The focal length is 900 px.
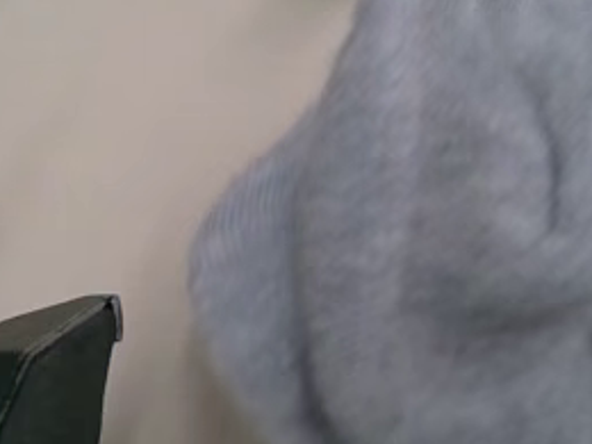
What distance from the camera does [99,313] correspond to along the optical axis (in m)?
0.097

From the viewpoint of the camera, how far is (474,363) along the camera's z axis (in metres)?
0.105

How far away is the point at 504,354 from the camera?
0.105 m

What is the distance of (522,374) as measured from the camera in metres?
0.105

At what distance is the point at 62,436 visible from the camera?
8.2 cm

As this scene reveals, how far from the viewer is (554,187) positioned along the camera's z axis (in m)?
0.109

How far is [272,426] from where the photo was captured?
114 millimetres
